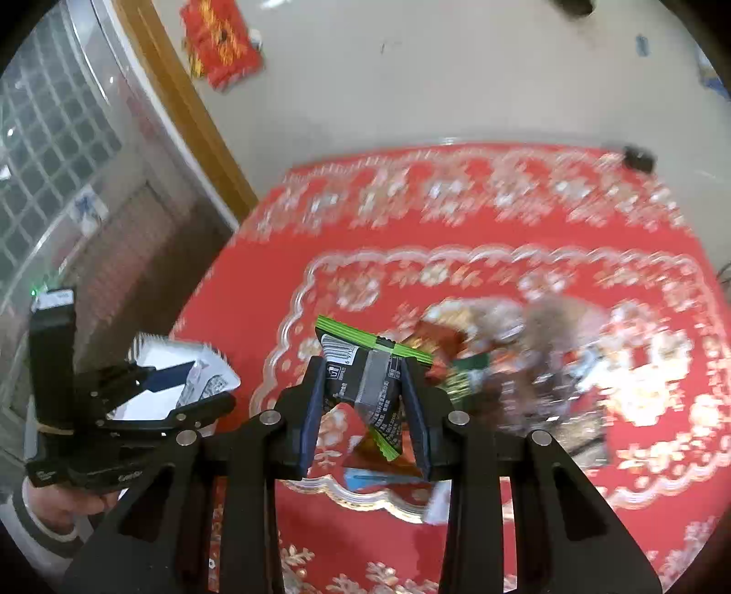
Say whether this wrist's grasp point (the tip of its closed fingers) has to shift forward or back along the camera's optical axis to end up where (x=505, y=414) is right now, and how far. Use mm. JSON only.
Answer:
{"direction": "forward", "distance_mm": 37}

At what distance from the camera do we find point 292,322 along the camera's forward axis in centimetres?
32.1

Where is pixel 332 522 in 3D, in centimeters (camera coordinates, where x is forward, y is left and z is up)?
(17.7, 2.4, -18.4)

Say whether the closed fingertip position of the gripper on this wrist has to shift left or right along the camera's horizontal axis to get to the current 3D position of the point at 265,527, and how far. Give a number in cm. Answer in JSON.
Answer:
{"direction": "left", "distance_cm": 2.0}

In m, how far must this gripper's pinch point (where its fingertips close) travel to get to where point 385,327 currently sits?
0.15

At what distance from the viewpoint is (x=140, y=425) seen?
12.1 cm

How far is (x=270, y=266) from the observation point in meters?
0.40

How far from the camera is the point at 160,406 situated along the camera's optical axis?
299mm

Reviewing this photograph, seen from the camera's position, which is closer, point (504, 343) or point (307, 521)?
point (307, 521)

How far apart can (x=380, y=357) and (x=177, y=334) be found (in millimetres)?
403

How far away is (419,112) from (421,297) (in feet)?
1.37

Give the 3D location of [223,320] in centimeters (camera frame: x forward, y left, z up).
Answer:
(36.3, 19.5, -3.0)

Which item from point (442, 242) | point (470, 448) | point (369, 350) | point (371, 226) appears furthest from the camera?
point (371, 226)

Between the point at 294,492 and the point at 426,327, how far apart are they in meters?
0.19

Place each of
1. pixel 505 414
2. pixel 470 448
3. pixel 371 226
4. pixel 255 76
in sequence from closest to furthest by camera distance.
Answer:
pixel 470 448 → pixel 505 414 → pixel 371 226 → pixel 255 76

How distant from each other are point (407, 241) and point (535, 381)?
0.759 ft

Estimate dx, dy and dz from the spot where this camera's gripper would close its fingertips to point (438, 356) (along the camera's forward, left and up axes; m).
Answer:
(0.069, -0.055, -0.006)

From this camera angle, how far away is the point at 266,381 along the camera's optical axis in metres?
0.28

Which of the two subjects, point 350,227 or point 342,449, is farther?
point 350,227

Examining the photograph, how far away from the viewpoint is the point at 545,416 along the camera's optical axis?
159mm

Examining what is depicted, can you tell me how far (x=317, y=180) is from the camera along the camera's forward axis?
1.755ft

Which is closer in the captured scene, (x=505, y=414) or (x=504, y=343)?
(x=505, y=414)

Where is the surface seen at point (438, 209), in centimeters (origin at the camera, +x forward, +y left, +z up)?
(36.5, -10.6, 12.4)

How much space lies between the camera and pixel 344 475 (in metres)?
0.20

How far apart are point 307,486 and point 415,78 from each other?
2.084ft

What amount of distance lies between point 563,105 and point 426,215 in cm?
40.1

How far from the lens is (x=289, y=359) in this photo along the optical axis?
0.29 m
